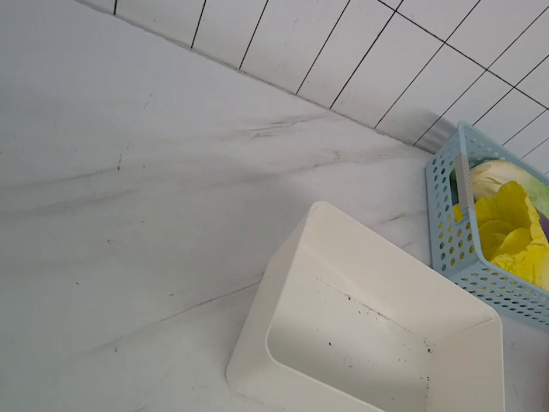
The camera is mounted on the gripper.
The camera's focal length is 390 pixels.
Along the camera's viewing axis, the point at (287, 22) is 46.3 centimetres out.
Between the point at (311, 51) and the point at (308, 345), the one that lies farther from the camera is the point at (311, 51).
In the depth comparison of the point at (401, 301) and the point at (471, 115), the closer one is the point at (401, 301).
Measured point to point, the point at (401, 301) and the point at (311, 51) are 29.8 centimetres apart.
